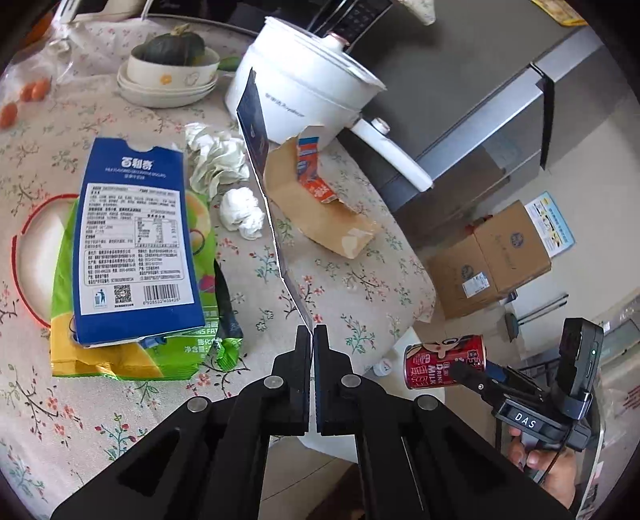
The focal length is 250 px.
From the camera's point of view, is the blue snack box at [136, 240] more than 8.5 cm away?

yes

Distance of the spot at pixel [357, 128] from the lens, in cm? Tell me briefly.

Measured from the camera, the spot at pixel [357, 128] is 40 cm away.

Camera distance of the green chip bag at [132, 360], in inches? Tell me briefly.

Measured from the camera, the green chip bag at [132, 360] is 5 in away.

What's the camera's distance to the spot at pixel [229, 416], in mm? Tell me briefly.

The spot at pixel [229, 416] sits 65 mm from the camera.

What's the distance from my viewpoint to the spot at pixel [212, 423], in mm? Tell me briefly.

Measured from the camera, the spot at pixel [212, 423] is 61 mm away.

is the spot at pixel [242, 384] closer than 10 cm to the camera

no

